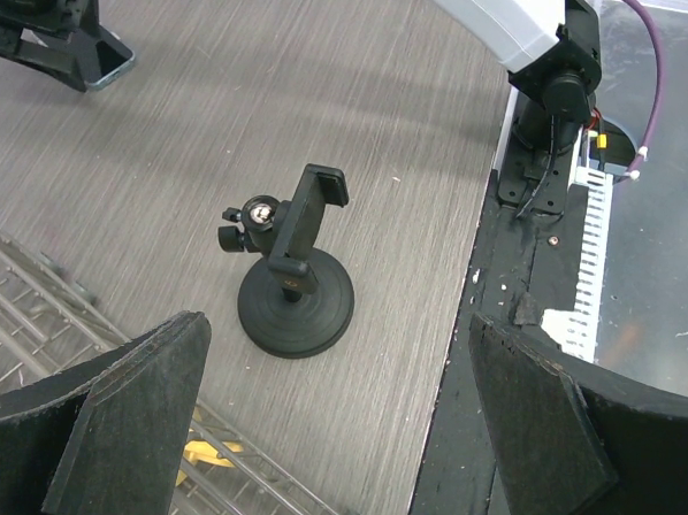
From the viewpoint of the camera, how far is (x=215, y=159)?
0.52 m

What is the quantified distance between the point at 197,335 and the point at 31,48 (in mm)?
508

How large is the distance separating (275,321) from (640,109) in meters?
0.48

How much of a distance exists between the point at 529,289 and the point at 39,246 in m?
0.51

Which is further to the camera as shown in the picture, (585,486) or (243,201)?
(243,201)

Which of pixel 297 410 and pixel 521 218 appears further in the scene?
pixel 521 218

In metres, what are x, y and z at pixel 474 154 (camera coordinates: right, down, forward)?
(0.147, -0.115, 0.508)

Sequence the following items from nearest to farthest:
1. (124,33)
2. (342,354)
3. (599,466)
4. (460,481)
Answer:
1. (599,466)
2. (460,481)
3. (342,354)
4. (124,33)

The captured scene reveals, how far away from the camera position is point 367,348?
421 millimetres

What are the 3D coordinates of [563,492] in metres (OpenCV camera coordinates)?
(0.043, 0.046, 0.086)

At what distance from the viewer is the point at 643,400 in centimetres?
7.4

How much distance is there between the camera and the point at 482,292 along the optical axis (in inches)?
17.33

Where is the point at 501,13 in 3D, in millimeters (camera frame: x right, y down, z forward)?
(124, -192, 355)

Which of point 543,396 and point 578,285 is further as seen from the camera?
point 578,285

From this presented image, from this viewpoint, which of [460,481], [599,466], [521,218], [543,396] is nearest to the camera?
[599,466]

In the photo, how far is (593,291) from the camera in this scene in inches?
17.15

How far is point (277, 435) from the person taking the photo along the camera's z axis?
39.3 centimetres

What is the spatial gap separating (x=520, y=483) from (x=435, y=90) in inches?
20.32

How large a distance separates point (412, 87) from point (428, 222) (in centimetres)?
18.6

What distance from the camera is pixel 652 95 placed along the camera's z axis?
530 mm

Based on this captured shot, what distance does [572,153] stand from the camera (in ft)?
1.61

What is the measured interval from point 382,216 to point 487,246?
0.367 ft

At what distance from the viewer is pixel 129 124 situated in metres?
0.54
